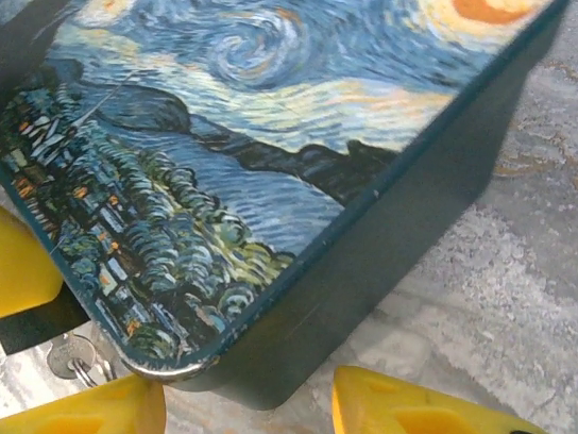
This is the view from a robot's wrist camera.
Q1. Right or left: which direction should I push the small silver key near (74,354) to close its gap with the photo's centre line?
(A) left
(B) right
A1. B

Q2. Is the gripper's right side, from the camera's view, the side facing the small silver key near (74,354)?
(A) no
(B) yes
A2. A

